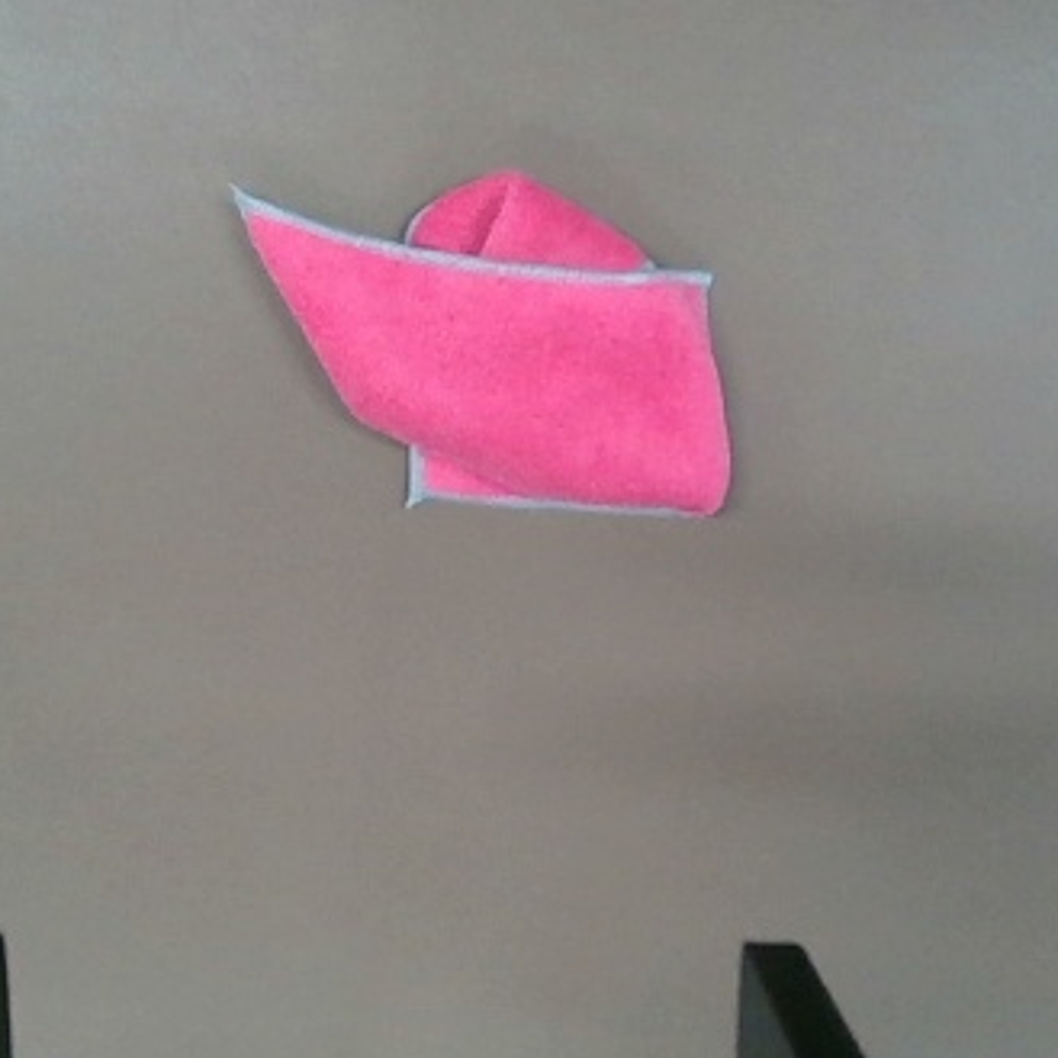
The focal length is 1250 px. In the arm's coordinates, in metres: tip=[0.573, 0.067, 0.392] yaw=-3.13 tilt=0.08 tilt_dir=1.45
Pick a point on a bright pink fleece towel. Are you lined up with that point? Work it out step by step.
Bright pink fleece towel: pixel (541, 364)
Going straight down, the gripper lands at: (443, 478)
Gap right in the picture ~ 0.043 m
Gap up in the picture ~ 0.052 m
Picture right, in the arm's axes = (cos(yaw), sin(yaw)) = (cos(-3.13), sin(-3.13)) = (-1.000, -0.012)
Picture up, in the arm's axes = (-sin(yaw), cos(yaw)) = (0.012, -1.000)
Move = gap right * picture right + gap up * picture up = 0.043 * (-1.000, -0.012) + 0.052 * (0.012, -1.000) = (-0.042, -0.053) m
Target = tip + move = (0.573, 0.067) + (-0.042, -0.053) = (0.531, 0.014) m
Length of the move = sqrt((-0.042)**2 + (-0.053)**2) = 0.068 m
Lined up (within 0.02 m)? 0.068 >= 0.02, so no
